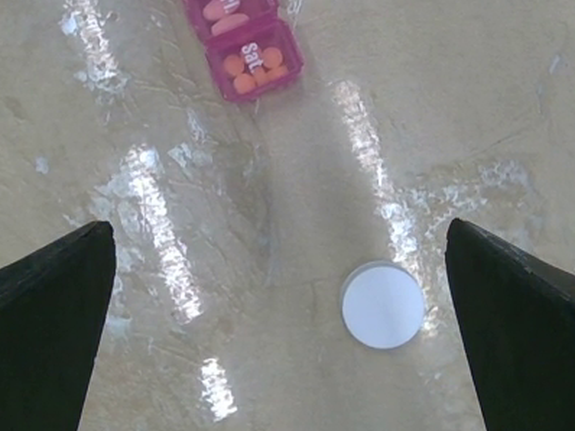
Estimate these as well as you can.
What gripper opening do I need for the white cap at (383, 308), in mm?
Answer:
38 mm
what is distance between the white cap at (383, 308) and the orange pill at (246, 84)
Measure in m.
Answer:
0.121 m
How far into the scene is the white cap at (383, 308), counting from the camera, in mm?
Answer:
263 mm
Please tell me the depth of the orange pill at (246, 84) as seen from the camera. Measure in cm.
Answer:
26.1 cm
